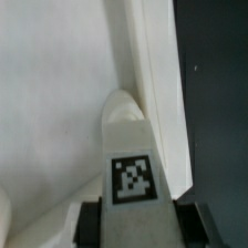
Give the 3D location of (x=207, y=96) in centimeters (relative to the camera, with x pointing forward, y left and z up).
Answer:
(16.9, -7.9, 1.4)

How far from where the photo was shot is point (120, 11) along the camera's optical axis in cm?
13.7

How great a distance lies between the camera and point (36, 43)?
12.9 cm

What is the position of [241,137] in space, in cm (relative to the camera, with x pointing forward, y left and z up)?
(18.5, -12.2, -0.9)

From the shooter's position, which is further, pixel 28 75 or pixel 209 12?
pixel 209 12

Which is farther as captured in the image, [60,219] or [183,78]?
[183,78]

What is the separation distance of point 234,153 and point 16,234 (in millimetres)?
214

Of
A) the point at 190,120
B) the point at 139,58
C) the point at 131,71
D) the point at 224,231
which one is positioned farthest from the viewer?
the point at 224,231

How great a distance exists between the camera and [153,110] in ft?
0.419

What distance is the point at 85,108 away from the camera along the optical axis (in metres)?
0.143

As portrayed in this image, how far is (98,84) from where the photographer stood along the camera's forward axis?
0.468 ft

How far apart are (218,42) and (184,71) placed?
0.036 meters

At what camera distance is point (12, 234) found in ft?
0.482

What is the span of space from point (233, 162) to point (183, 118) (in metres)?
0.093

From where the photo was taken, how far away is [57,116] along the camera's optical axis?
0.140m

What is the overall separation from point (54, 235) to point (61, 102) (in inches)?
2.22

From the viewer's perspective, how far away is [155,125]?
0.130 metres
